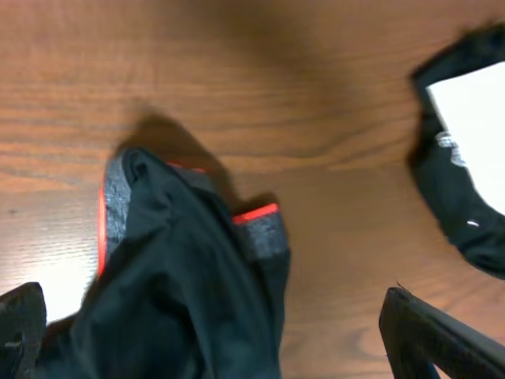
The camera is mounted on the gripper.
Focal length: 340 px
The distance between the camera and the black garment at (500, 246) comes out to 348 mm.
